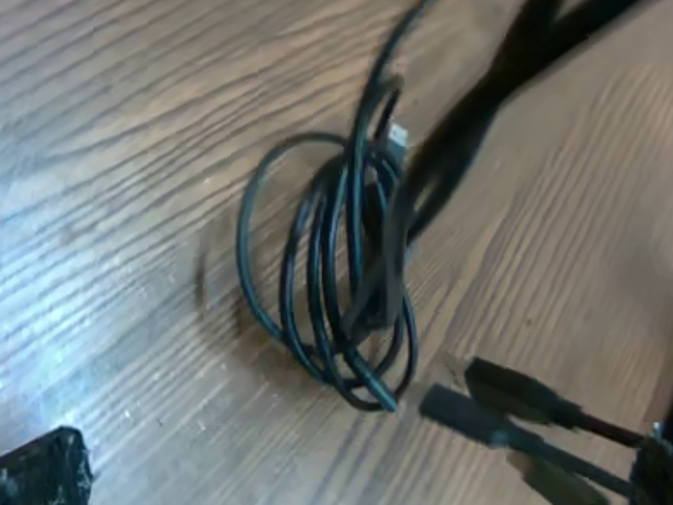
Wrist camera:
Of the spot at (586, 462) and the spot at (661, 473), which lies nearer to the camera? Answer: the spot at (661, 473)
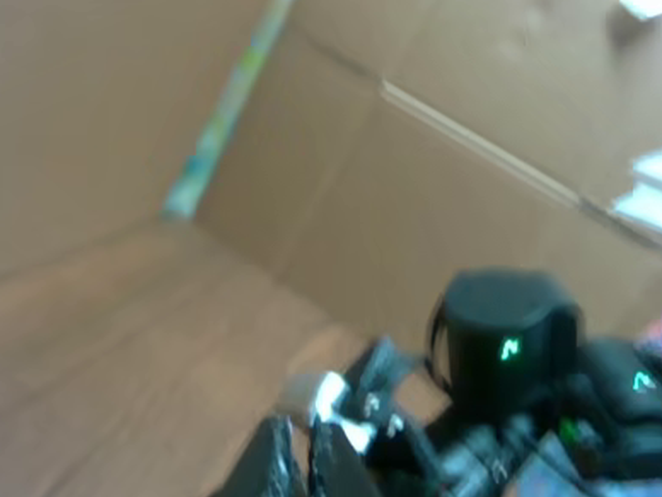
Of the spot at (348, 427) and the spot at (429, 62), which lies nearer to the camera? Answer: the spot at (348, 427)
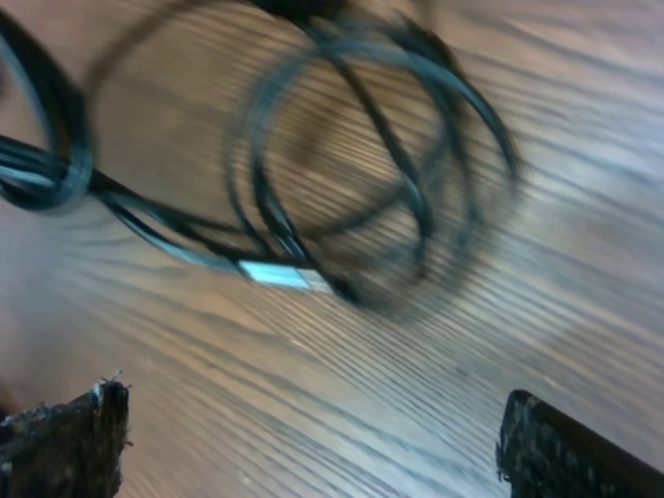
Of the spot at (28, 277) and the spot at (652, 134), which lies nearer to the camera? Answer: the spot at (652, 134)
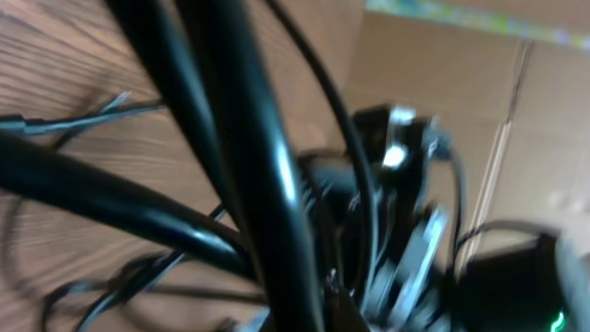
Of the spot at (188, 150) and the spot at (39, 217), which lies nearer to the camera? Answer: the spot at (39, 217)
